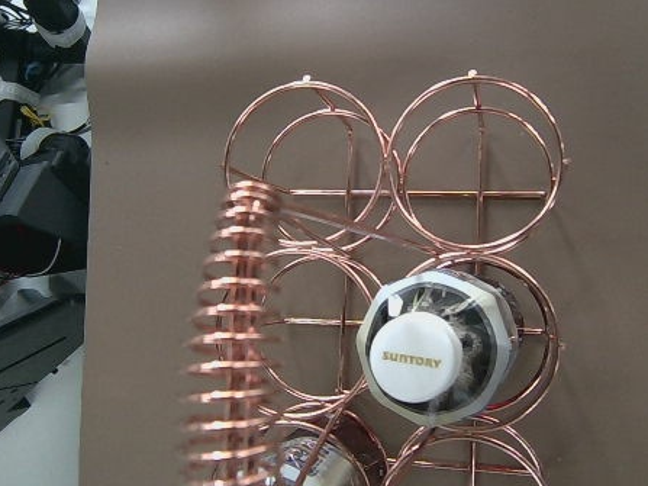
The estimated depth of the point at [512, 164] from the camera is 0.44 m.
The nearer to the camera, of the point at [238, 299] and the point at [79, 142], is the point at [238, 299].
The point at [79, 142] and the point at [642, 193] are 0.47 m apart.
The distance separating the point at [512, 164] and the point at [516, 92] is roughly 0.05 m.
